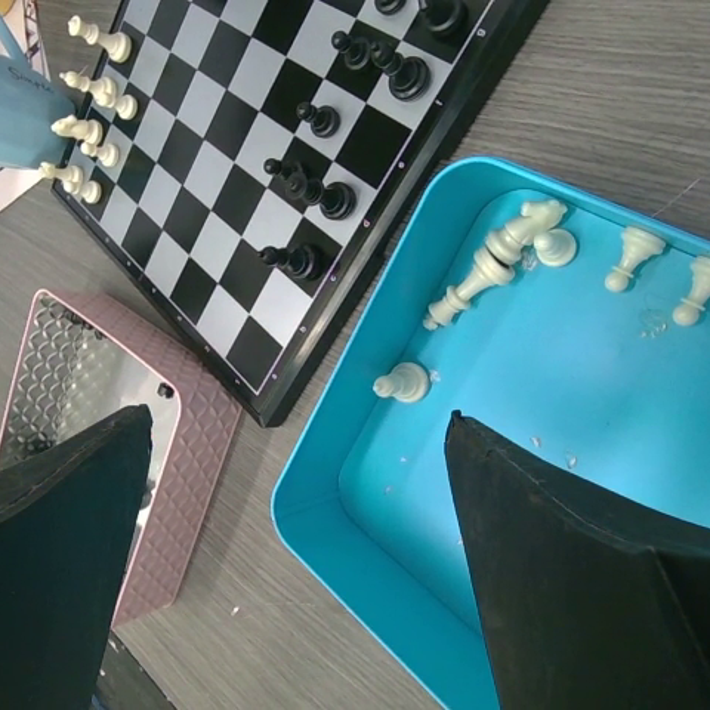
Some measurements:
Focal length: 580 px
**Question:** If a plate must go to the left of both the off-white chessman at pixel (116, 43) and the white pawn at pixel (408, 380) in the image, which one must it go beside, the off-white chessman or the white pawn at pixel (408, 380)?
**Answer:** The off-white chessman

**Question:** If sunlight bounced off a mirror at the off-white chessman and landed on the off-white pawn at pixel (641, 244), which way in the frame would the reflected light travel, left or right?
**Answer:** Right

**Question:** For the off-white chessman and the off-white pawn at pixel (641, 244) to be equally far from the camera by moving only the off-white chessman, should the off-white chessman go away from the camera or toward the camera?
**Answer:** Toward the camera

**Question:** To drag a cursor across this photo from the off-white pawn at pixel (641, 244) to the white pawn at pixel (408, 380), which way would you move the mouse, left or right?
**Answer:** Left

